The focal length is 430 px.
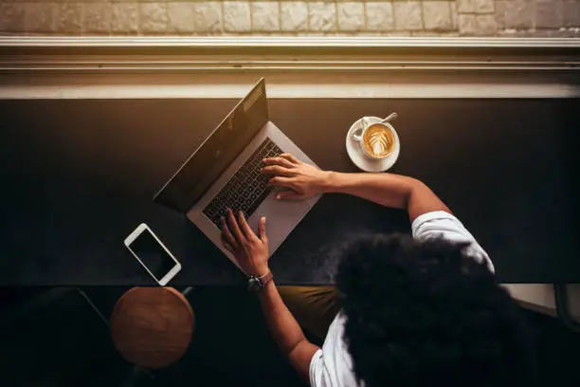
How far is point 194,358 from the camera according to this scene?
6.02ft

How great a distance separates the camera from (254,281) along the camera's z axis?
116cm

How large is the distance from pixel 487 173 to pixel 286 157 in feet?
1.90

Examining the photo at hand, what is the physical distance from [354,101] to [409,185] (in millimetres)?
294

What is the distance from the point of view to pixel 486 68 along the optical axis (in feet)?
4.23

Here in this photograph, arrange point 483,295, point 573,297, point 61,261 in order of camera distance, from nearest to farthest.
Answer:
1. point 483,295
2. point 61,261
3. point 573,297

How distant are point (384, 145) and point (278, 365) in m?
1.10

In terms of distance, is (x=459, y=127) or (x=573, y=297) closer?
(x=459, y=127)

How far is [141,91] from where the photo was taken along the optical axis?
1.26 m

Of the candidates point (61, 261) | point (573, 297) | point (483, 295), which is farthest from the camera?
point (573, 297)

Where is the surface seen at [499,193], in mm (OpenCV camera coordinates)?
(600, -1, 1242)

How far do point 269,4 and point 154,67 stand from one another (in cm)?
67

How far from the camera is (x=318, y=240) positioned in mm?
1212

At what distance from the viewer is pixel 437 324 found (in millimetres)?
879

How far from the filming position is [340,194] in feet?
4.06

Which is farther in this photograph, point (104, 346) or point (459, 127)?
point (104, 346)

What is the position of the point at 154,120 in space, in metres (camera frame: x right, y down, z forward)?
(-0.39, -0.21, 1.25)

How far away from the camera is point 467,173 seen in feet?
4.10

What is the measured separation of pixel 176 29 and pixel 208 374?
4.62ft

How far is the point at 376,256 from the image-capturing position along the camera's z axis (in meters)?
0.99

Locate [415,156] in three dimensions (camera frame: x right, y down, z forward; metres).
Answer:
(0.36, -0.11, 1.25)

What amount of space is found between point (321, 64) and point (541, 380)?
1611 mm

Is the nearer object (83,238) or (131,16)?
(83,238)
